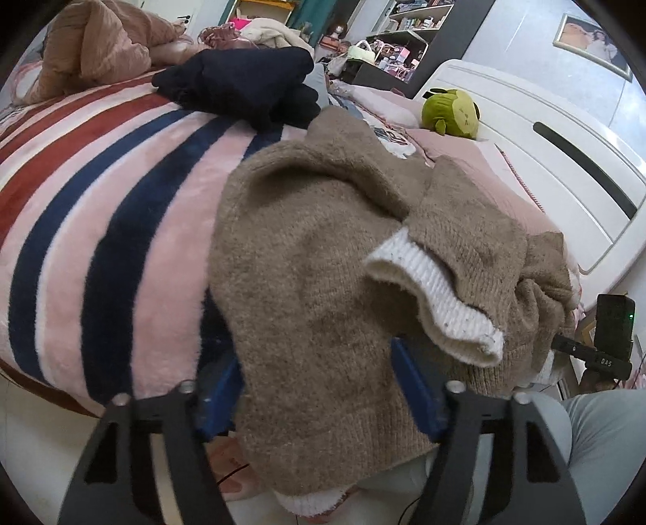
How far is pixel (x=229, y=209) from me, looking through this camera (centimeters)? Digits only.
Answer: 11.5
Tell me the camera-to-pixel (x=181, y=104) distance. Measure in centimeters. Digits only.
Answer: 27.3
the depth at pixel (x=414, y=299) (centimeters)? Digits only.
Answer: 13.6
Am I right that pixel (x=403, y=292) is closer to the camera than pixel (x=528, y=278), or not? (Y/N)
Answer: Y
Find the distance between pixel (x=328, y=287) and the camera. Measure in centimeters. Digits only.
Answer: 12.6
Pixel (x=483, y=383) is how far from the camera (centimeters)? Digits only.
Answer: 13.3
